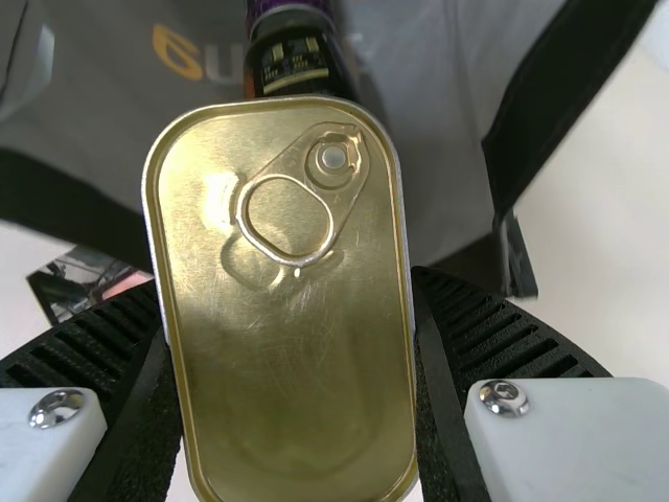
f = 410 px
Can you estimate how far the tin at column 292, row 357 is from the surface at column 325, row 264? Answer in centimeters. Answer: About 2.1cm
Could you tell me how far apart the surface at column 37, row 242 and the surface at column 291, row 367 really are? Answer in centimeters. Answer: About 24.0cm
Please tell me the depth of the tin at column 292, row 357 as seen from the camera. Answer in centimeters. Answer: About 8.9cm
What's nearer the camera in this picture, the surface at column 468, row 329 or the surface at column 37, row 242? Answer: The surface at column 468, row 329
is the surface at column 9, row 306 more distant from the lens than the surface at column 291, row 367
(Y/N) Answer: Y
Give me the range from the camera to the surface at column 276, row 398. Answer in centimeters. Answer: About 8.9cm
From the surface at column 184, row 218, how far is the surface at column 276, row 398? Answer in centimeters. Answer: About 4.3cm
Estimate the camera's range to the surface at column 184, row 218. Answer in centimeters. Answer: About 8.6cm
